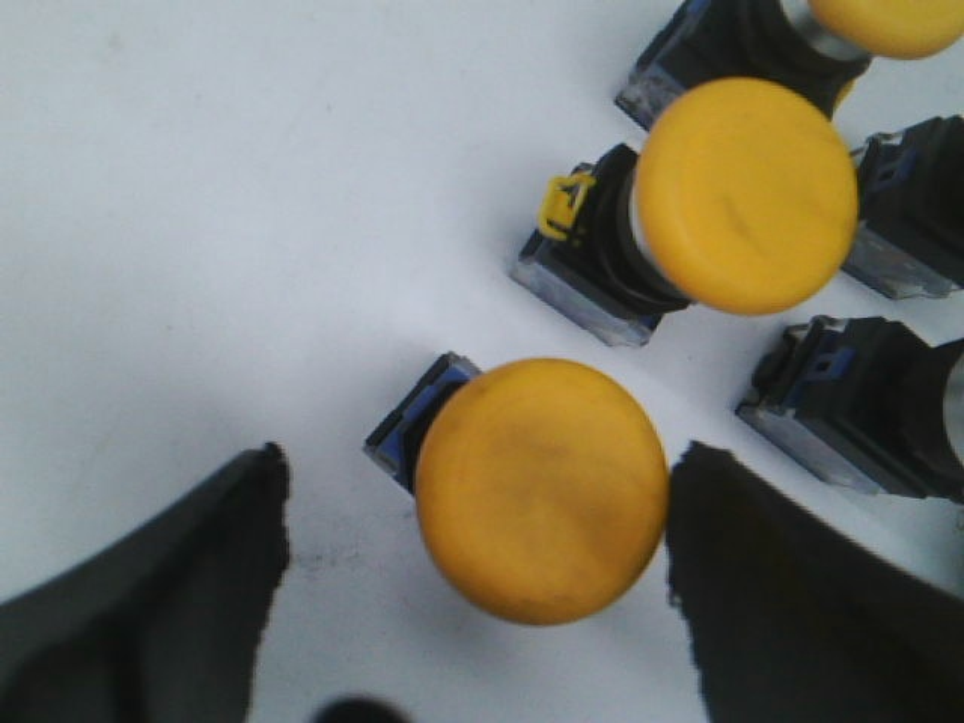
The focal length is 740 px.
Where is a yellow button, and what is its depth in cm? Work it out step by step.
Location: (544, 482)
Endpoints: (542, 359), (542, 624)
Size in pixels = 624 − 359 = 265 px
Real size ≈ 3.7 cm
Distance from the camera = focal length × real size / size in pixels = 740 × 3.7 / 265 = 10.3 cm
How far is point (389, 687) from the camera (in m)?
0.170
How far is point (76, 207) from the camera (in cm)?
16.3
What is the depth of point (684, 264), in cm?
11.5
